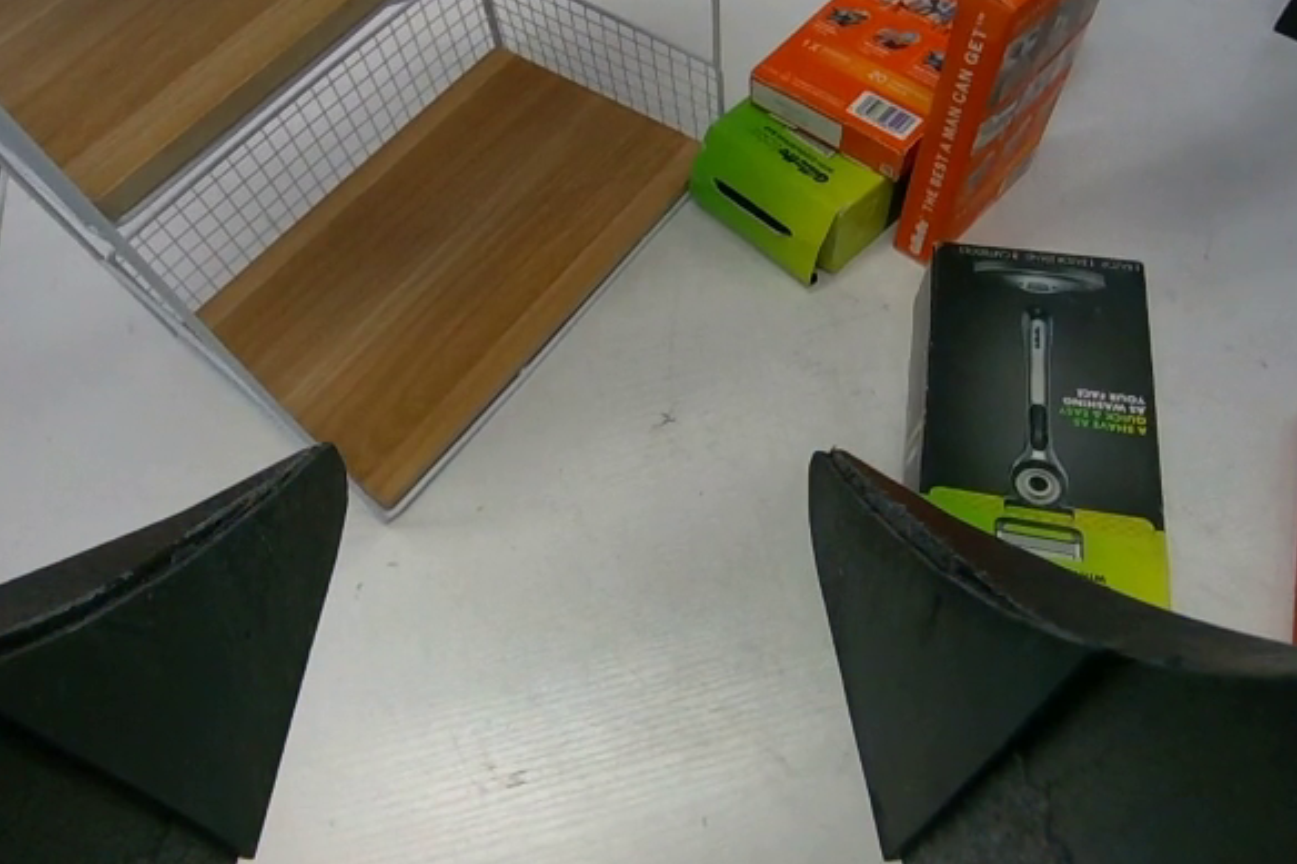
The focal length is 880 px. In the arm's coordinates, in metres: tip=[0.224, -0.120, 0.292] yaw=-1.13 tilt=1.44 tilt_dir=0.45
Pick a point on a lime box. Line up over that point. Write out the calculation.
Lime box: pixel (791, 198)
Spot straight below the gripper: (673, 734)
Error right in the picture ≈ 0.073 m
Error up in the picture ≈ 0.258 m
Picture right, in the arm's axes = (cos(yaw), sin(yaw)) = (cos(-1.13), sin(-1.13)) = (0.427, -0.904)
Picture up, in the arm's axes = (-sin(yaw), cos(yaw)) = (0.904, 0.427)
Move = error right × picture right + error up × picture up = 0.073 × (0.427, -0.904) + 0.258 × (0.904, 0.427) = (0.264, 0.044) m
New position = tip + move = (0.224, -0.120) + (0.264, 0.044) = (0.488, -0.076) m
Length of the move = √(0.264² + 0.044²) = 0.268 m
Already lined up (within 0.02 m)? 0.268 ≥ 0.02, so no
